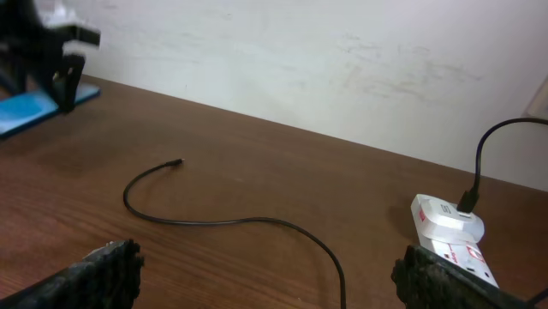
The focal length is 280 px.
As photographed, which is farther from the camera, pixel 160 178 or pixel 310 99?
pixel 310 99

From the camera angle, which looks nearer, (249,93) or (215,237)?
(215,237)

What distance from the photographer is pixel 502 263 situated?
0.358 meters

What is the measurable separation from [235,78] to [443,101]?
1.399ft

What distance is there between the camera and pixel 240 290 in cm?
26.6

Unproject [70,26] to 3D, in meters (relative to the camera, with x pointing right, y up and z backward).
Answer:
(-0.273, 0.172, -0.374)

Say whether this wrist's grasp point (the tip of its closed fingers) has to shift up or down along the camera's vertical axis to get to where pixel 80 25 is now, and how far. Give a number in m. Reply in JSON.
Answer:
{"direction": "up", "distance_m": 0.213}

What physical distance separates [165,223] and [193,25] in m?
0.440

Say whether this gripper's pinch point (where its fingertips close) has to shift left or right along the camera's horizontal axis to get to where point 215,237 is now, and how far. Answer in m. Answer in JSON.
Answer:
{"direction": "left", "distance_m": 0.064}

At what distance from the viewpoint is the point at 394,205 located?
43.2 centimetres

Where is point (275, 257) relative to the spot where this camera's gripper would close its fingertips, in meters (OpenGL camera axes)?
(0.004, -0.080, -0.213)

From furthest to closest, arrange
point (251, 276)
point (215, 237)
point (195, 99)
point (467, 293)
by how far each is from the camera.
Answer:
point (195, 99) > point (215, 237) > point (251, 276) > point (467, 293)

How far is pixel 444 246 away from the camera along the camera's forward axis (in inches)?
12.86

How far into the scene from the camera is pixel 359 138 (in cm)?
60.7

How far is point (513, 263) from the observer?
0.363 meters

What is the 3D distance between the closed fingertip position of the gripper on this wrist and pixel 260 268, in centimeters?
21.5

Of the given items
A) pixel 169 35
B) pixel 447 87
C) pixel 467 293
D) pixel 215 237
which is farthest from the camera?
pixel 169 35

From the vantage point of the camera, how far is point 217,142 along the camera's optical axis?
0.511m

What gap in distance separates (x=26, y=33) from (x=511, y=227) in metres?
0.714

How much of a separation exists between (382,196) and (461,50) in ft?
0.991

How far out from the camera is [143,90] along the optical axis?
2.219 feet

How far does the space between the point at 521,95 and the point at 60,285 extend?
2.221ft

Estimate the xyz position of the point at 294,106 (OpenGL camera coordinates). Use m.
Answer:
(0.051, 0.102, -0.610)

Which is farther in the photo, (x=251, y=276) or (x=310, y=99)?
(x=310, y=99)

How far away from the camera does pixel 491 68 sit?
49.1 centimetres

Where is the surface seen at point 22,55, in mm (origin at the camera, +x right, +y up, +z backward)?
(-274, 108, -304)

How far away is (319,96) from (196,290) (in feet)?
1.461
